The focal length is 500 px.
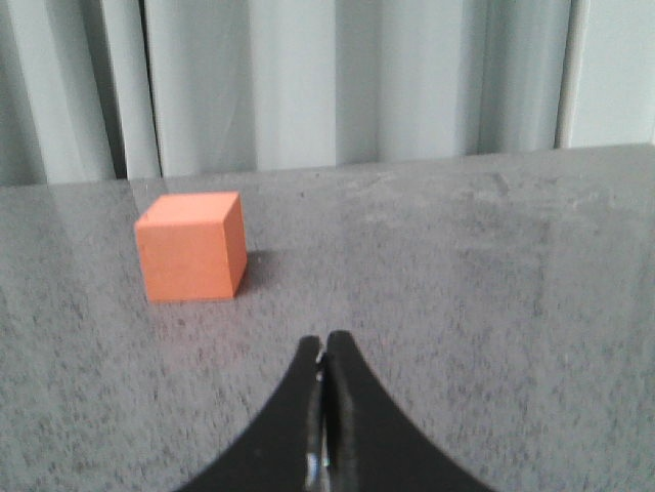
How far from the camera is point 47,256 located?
44.7 centimetres

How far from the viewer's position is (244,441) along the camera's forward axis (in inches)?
2.84

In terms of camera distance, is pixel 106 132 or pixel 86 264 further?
pixel 106 132

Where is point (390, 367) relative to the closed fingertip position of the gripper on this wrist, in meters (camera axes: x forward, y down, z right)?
(0.165, 0.042, 0.034)

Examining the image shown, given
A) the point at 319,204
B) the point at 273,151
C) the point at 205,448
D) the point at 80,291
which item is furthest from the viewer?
the point at 273,151

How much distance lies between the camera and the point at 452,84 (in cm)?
64.6

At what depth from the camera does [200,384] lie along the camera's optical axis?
0.276 metres

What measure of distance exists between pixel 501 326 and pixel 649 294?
0.360ft

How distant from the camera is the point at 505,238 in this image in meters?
0.431

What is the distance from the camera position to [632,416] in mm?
239

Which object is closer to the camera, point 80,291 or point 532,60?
point 80,291

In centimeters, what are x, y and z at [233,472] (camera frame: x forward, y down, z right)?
(6.4, 3.0, -1.1)

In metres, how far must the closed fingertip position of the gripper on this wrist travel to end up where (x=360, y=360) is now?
0.020

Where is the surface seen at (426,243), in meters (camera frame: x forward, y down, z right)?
(0.431, 0.008, 0.087)

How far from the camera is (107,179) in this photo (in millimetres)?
672

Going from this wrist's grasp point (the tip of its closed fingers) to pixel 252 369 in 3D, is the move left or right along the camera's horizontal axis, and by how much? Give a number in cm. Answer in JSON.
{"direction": "left", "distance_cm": 4.4}

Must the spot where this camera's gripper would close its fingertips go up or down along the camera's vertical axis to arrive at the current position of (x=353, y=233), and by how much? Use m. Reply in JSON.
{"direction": "up", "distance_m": 0.033}

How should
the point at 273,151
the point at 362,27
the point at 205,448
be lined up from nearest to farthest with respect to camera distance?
the point at 205,448, the point at 362,27, the point at 273,151

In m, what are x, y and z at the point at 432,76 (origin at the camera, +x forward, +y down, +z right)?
(0.645, -0.201, 0.138)

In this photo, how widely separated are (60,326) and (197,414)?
14.3 centimetres

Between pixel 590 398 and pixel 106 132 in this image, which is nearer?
pixel 590 398

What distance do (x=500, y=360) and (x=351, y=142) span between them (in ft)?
1.461

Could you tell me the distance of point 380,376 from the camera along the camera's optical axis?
275 mm

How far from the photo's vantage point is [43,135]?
25.53 inches

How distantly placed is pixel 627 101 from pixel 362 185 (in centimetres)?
36.8

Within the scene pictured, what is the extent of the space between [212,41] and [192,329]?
41.9cm

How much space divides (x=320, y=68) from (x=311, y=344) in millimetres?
569
